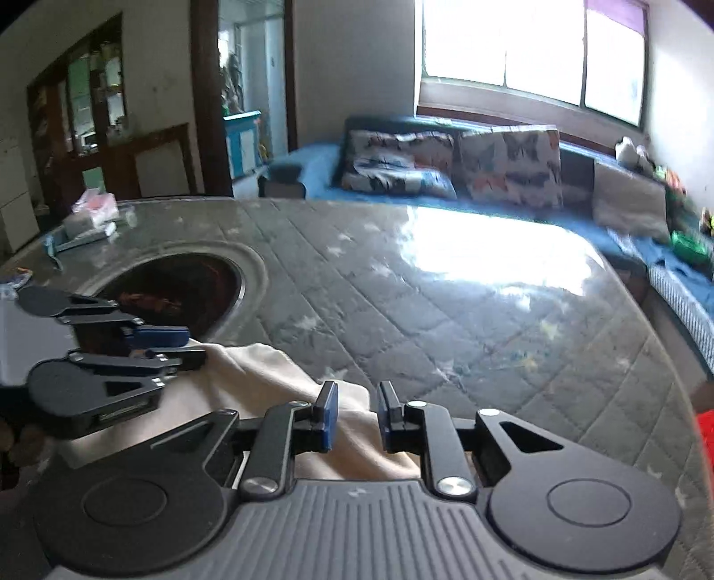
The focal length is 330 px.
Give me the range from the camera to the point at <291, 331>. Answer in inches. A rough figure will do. Approximately 12 in
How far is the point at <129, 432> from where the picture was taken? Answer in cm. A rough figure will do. Approximately 19 cm
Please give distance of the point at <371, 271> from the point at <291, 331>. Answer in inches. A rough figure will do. Approximately 5 in
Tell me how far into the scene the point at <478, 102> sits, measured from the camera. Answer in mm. Approximately 2129 mm
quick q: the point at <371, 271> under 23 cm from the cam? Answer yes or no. No
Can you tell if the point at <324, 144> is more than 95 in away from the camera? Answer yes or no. No
